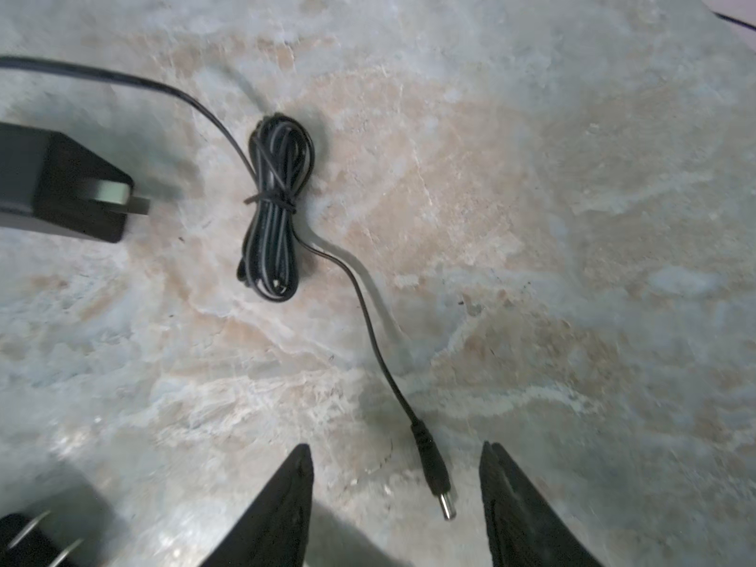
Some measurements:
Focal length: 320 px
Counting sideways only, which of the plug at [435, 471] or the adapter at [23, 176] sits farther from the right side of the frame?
The adapter
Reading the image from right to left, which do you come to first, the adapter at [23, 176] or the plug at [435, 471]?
The plug
